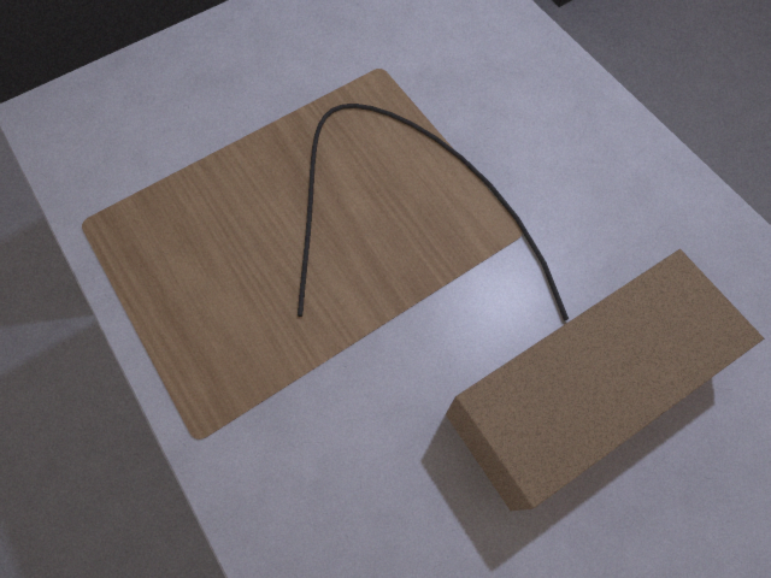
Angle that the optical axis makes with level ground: 67 degrees
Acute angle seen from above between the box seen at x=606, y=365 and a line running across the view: 33 degrees
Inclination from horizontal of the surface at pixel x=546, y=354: 0 degrees
